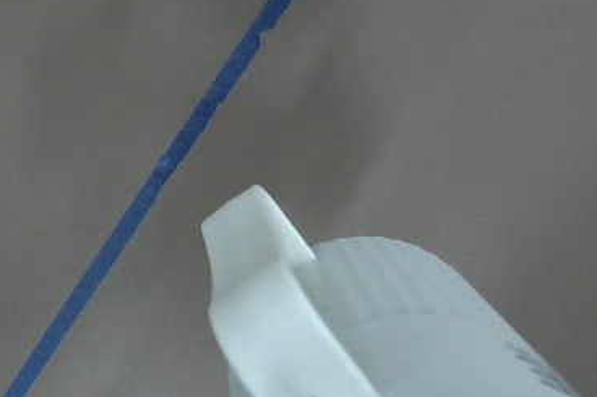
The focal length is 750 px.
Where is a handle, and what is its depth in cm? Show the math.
Position in the image: (287, 357)
Edges: (219, 344), (308, 300)
Size in pixels = √((308 - 219)² + (344 - 300)²) = 99 px
Real size ≈ 2.0 cm
Depth = focal length · real size / size in pixels = 750 · 2.0 / 99 = 15.2 cm
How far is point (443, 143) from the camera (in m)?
0.37
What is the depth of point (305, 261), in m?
0.19
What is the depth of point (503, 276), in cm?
39.9
